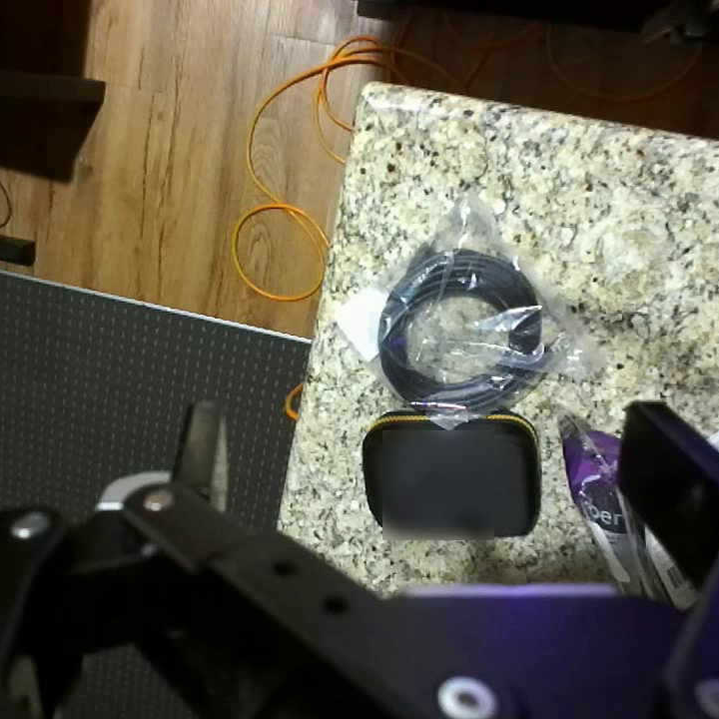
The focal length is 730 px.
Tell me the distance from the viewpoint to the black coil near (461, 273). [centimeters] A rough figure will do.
about 55 centimeters

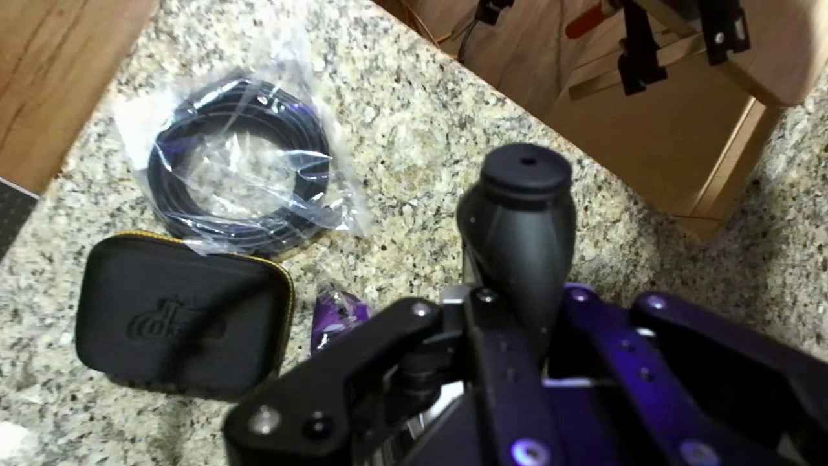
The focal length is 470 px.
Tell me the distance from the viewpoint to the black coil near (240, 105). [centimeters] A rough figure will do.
about 35 centimeters

